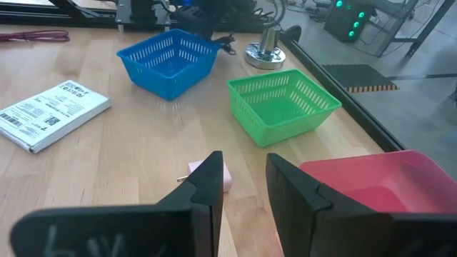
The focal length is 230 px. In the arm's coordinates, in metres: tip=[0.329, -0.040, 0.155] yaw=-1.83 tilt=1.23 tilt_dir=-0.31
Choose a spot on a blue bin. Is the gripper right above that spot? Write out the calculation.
Blue bin: pixel (170, 57)
Where the gripper would land: below the picture
Gap right in the picture ~ -0.117 m
Gap up in the picture ~ 0.386 m
Picture right, in the arm's axes = (cos(yaw), sin(yaw)) = (cos(-1.83), sin(-1.83)) = (-0.256, -0.967)
Picture up, in the arm's axes = (-sin(yaw), cos(yaw)) = (0.967, -0.256)
Move = gap right * picture right + gap up * picture up = -0.117 * (-0.256, -0.967) + 0.386 * (0.967, -0.256) = (0.403, 0.014) m
New position = tip + move = (0.329, -0.040) + (0.403, 0.014) = (0.732, -0.026) m
Distance to move = sqrt(0.403**2 + 0.014**2) = 0.403 m
Lined up (within 0.02 m)? 0.403 >= 0.02, so no
